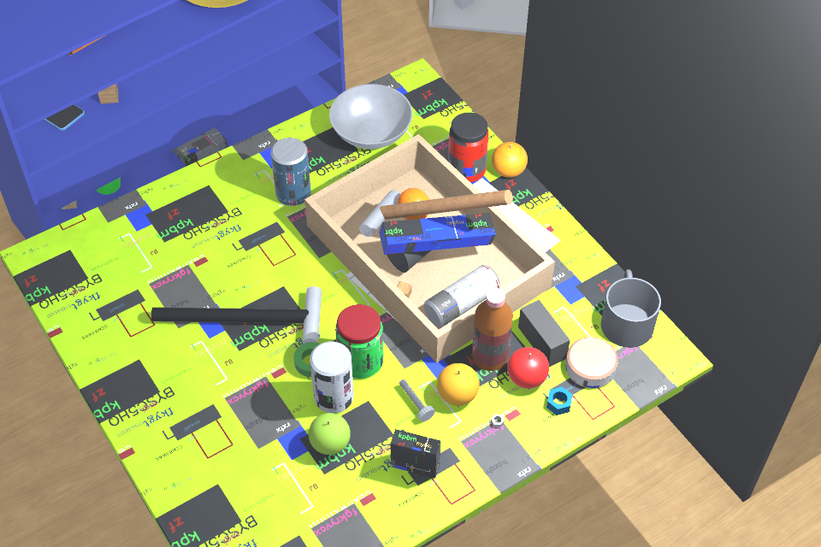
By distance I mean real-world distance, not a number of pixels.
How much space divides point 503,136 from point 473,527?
3.894ft

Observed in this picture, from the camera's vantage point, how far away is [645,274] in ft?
9.302

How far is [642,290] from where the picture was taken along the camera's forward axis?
2228 millimetres

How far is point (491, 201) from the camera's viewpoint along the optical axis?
7.044ft

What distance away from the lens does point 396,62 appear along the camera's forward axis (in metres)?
3.761

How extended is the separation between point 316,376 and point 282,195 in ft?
1.496

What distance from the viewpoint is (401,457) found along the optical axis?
2048 millimetres

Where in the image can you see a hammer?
(428,207)

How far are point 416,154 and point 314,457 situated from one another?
2.117 feet

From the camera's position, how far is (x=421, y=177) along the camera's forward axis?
2450 millimetres

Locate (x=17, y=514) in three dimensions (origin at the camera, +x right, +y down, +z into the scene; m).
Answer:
(-0.876, 0.537, 2.894)

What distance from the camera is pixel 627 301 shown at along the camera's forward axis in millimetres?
2265

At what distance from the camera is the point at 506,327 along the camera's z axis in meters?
2.103

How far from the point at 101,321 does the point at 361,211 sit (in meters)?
0.510

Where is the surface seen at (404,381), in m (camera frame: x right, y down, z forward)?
(-0.009, 0.180, 2.158)

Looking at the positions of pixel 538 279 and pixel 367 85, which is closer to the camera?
pixel 538 279

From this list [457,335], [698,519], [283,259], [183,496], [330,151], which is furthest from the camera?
[698,519]

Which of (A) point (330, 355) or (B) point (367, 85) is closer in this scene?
(A) point (330, 355)

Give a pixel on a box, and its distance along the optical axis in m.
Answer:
[415,453], 2.025 m
